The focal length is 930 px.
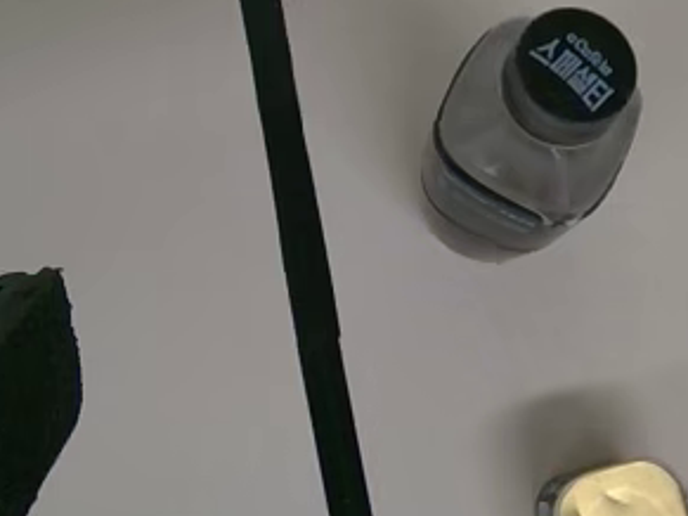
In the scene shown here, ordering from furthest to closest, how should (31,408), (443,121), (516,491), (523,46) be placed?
(516,491)
(443,121)
(523,46)
(31,408)

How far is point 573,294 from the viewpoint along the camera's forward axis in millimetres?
428

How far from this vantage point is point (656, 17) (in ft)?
1.491

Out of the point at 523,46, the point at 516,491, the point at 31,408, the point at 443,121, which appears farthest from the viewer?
the point at 516,491

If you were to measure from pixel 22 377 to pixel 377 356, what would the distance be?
32.0cm

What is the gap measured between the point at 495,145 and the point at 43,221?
0.222 m

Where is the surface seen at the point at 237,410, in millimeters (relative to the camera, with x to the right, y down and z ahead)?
(-45, 66, 416)

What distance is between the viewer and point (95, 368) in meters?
0.418

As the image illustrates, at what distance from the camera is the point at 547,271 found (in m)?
0.430

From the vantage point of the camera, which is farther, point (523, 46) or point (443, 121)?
point (443, 121)

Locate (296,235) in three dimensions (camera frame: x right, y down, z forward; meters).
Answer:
(-0.020, -0.011, 0.430)

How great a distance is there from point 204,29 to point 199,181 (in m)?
0.074

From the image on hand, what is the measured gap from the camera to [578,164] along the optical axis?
296 mm

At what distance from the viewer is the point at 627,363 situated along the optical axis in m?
0.423

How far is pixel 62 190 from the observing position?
43.2 centimetres

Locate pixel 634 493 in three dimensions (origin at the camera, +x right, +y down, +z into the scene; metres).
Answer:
(0.118, 0.095, 0.367)

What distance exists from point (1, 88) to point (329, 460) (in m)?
0.224

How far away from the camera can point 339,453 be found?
413mm

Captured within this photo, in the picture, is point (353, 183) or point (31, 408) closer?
point (31, 408)

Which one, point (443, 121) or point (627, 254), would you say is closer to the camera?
point (443, 121)

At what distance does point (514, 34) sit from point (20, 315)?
23.1 cm

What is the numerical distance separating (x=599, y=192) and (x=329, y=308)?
0.152 metres

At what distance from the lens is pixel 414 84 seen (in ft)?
1.460
